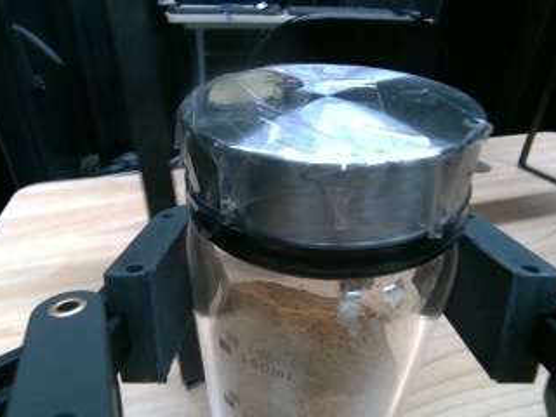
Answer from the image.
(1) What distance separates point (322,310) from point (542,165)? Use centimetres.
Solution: 51.3 centimeters
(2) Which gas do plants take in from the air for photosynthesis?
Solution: Carbon dioxide
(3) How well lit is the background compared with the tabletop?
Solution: Much darker than the tabletop
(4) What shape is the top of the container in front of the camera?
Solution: It is round and flat, like a short, wide cylinder.
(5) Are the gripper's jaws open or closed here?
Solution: The jaws are spread open, with one on either side of the container.
